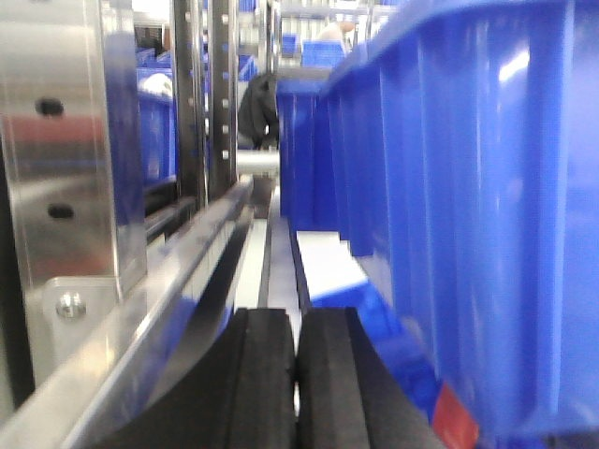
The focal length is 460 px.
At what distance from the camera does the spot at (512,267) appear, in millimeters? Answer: 172
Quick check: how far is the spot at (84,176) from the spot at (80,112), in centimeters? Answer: 3.2
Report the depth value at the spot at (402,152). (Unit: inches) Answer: 9.4
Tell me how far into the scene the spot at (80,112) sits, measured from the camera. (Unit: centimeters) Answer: 22.0
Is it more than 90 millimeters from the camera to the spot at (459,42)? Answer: Yes
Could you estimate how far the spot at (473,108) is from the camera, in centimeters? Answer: 16.7
